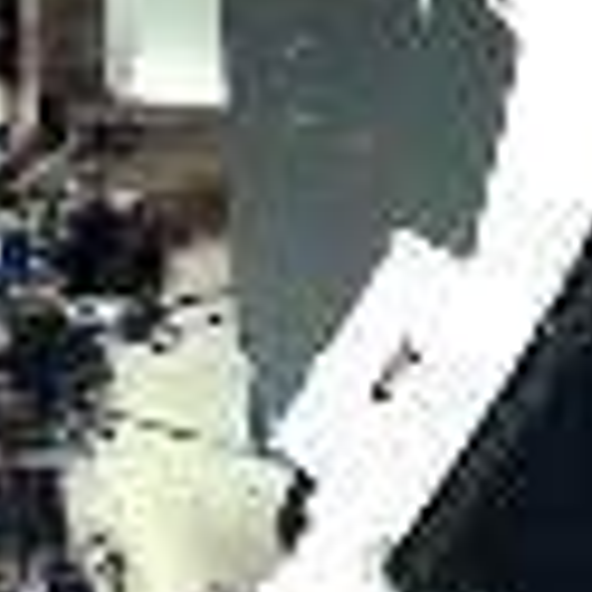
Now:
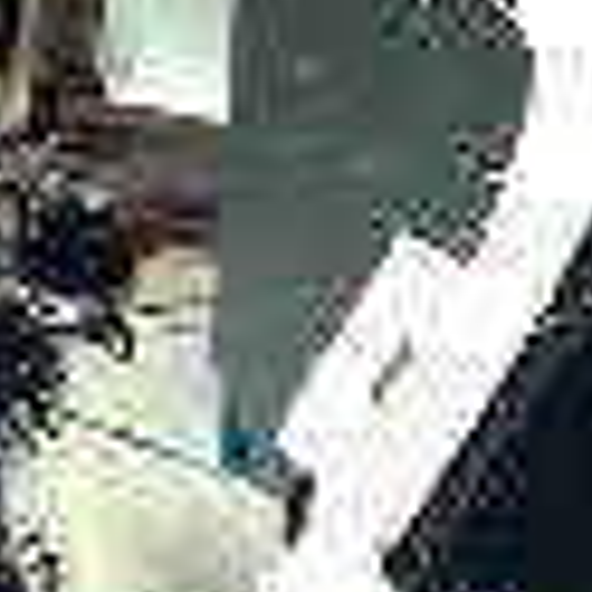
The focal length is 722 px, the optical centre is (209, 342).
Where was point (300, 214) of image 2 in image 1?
[303, 218]
